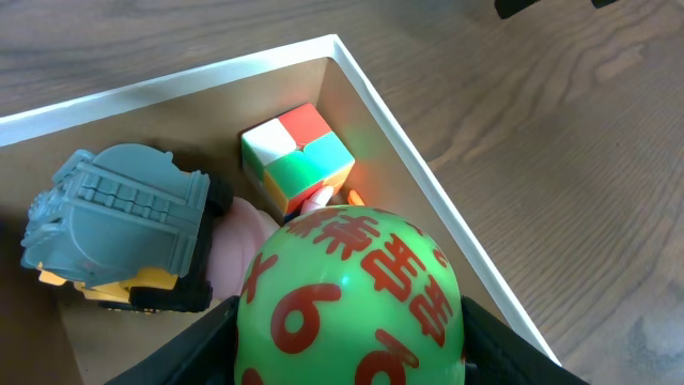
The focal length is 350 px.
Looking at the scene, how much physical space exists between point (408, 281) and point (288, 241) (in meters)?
0.03

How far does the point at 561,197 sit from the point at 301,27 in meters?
0.28

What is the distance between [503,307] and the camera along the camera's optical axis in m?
0.14

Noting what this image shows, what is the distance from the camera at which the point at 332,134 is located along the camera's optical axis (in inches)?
8.31

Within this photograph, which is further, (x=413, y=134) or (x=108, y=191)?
(x=413, y=134)

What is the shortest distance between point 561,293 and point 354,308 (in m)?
0.27

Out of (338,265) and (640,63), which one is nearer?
(338,265)

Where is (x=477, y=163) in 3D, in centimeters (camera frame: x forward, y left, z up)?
(30.1, -11.4, 2.6)

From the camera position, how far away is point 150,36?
27.7cm

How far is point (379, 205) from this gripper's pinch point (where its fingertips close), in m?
0.11

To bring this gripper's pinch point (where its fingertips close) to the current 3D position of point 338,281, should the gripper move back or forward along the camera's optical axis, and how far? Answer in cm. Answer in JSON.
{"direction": "back", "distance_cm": 2.2}

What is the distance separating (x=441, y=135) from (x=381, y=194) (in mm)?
135

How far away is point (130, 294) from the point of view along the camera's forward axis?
141 millimetres

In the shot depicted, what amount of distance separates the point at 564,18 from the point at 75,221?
522 mm

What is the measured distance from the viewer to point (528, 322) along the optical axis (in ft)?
0.45

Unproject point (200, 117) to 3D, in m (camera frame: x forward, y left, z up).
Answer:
(0.179, 0.075, 0.039)

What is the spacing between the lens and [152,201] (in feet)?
0.43

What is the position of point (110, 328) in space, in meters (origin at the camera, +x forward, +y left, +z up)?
(0.193, 0.132, -0.076)

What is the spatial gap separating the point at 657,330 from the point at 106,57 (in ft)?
1.58

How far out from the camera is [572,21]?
0.42 metres

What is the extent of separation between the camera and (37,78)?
0.24 meters

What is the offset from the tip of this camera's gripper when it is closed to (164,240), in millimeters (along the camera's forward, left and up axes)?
(34, 67, 16)

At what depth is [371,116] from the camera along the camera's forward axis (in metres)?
0.17

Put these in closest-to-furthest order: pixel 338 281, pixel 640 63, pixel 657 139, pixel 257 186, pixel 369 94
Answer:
pixel 338 281 → pixel 369 94 → pixel 257 186 → pixel 657 139 → pixel 640 63

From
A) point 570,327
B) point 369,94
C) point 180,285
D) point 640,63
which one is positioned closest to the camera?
point 180,285

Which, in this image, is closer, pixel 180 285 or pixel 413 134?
pixel 180 285

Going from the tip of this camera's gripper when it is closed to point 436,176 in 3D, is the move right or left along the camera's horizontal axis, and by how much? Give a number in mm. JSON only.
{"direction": "right", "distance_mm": 76}
